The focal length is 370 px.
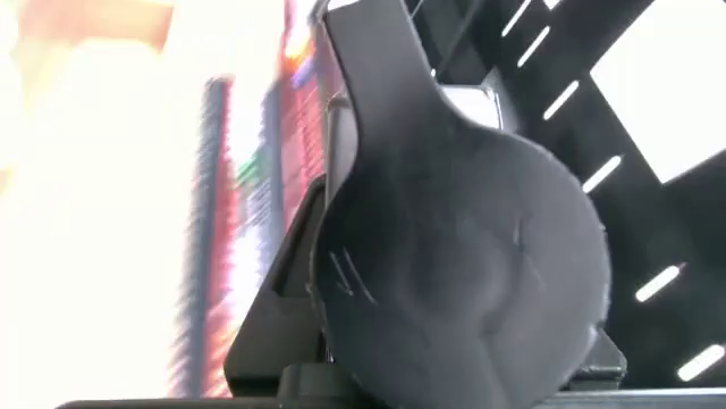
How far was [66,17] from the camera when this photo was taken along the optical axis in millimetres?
773

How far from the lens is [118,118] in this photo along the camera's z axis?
0.73 m

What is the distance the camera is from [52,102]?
715 mm

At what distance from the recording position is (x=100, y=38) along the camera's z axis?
816 mm

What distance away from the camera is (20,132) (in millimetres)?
664

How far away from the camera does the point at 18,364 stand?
0.49 m

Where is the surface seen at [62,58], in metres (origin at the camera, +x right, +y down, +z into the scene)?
(-0.622, -0.296, 0.778)

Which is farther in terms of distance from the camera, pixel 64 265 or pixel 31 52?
pixel 31 52

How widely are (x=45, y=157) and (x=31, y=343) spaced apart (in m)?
0.33

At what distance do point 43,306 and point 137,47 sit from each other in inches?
23.13

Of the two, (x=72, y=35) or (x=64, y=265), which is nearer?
(x=64, y=265)

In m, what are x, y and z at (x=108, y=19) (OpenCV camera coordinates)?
(-0.534, -0.382, 0.788)

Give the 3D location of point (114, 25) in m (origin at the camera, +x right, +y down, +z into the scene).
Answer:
(-0.531, -0.376, 0.801)

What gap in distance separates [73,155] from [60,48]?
0.938 ft

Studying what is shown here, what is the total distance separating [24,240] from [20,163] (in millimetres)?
151

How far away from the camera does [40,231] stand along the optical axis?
59.0 cm

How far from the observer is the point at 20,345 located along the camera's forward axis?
50.4 cm

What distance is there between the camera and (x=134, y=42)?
83.5 centimetres

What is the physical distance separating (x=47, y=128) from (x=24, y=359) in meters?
0.41
